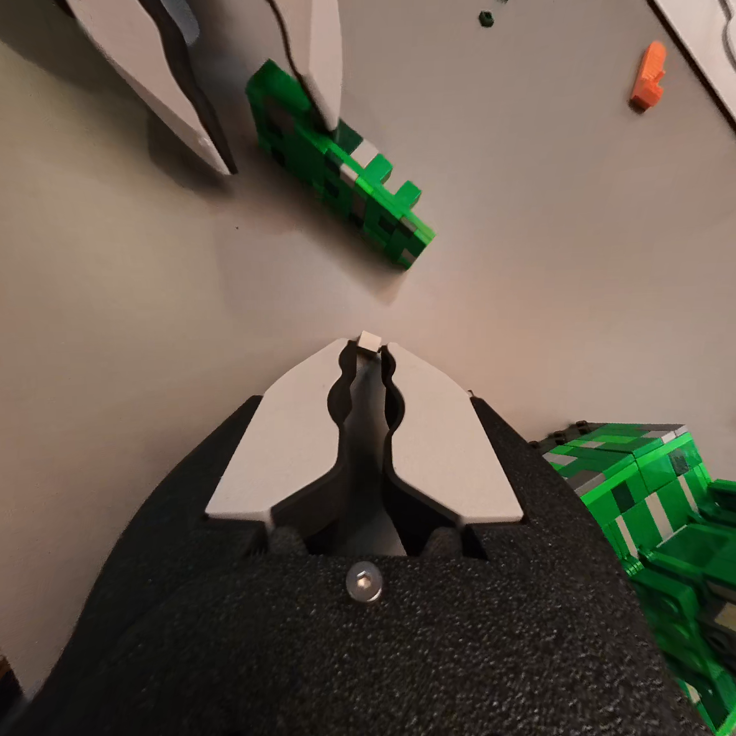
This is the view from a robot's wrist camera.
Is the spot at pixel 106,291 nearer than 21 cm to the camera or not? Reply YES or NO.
YES

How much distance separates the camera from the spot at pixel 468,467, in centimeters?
7.3 cm

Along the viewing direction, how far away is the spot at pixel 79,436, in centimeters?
11.5 cm

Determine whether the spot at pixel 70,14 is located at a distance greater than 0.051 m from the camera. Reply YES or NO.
YES

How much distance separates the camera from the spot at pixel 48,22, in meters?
0.139 m

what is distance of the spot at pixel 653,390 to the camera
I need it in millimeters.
189 mm

